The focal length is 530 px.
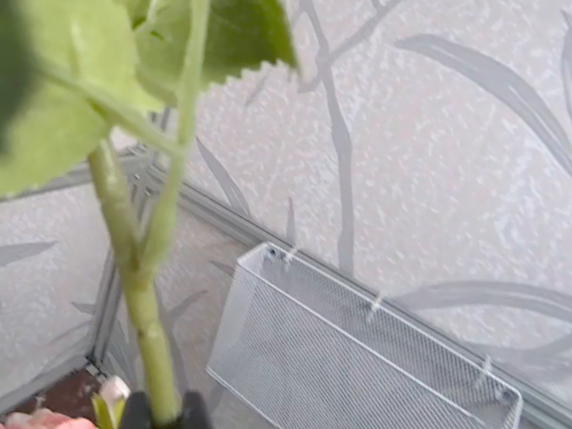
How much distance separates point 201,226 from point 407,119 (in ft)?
1.213

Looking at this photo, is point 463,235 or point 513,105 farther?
point 463,235

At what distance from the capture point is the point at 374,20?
73.3 cm

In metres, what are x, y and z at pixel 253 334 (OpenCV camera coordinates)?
(-0.054, 0.153, 0.790)

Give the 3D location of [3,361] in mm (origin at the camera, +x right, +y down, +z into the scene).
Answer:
(-460, 225, 832)

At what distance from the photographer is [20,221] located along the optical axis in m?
0.731

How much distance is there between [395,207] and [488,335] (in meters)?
0.177

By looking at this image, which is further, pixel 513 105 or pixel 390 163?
pixel 390 163

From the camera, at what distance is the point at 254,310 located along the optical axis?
776 mm

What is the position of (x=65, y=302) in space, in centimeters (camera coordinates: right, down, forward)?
(-39.3, 14.6, 91.8)

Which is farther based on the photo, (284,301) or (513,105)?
(284,301)

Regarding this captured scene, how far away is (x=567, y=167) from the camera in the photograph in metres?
0.688

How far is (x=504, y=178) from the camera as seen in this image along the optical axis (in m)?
0.716

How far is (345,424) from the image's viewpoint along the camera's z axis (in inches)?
30.15

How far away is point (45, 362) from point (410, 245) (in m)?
0.648

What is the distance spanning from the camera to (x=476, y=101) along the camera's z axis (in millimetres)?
708

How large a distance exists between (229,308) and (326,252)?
16.3 cm

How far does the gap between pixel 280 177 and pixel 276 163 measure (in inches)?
0.79

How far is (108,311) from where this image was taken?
100.7 centimetres

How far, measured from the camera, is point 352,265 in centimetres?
81.6

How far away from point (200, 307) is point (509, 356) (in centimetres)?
45.3
